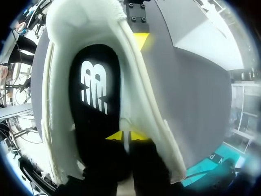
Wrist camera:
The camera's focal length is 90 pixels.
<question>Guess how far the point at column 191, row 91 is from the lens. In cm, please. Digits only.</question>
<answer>13.3</answer>
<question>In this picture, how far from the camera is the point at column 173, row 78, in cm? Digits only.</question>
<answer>13.0</answer>
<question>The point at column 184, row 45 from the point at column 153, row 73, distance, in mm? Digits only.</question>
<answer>89</answer>
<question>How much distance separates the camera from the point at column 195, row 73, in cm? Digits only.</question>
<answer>13.1</answer>
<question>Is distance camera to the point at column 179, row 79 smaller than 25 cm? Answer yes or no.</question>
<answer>Yes.</answer>
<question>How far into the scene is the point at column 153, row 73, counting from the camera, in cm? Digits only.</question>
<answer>12.8</answer>
